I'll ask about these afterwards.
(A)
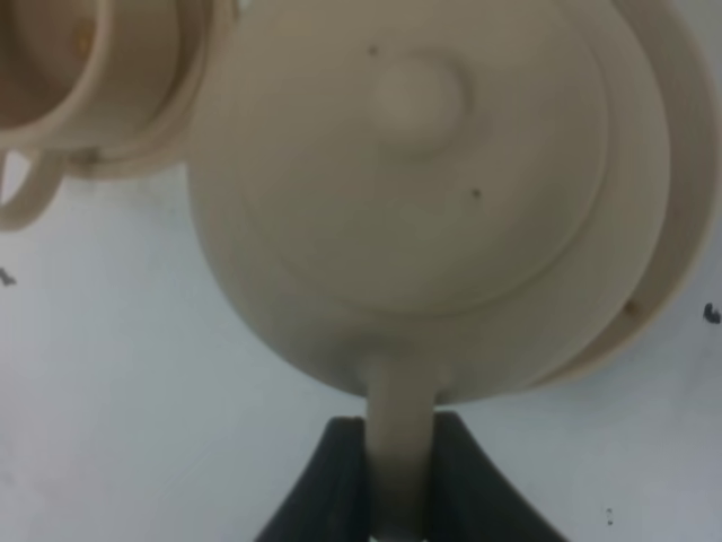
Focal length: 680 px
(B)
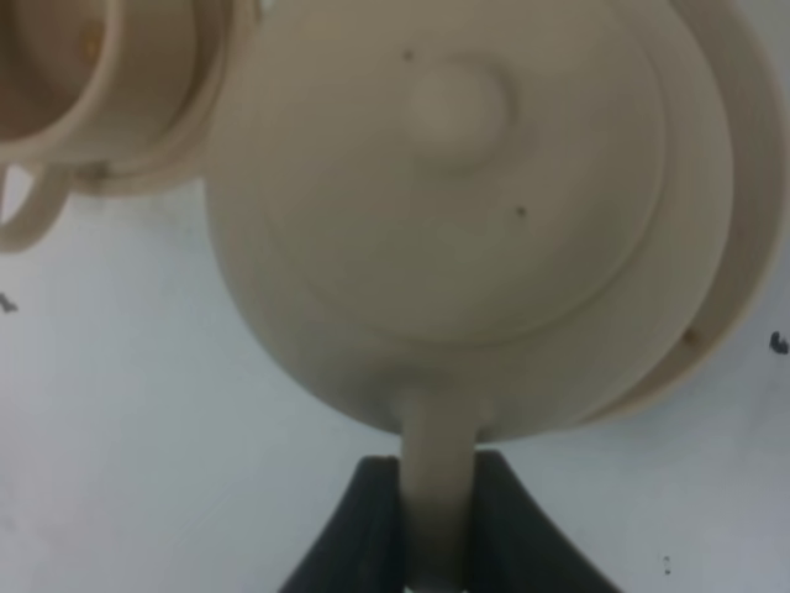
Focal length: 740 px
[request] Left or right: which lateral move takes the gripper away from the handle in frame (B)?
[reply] Right.
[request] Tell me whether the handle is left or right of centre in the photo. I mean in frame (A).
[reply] Left.
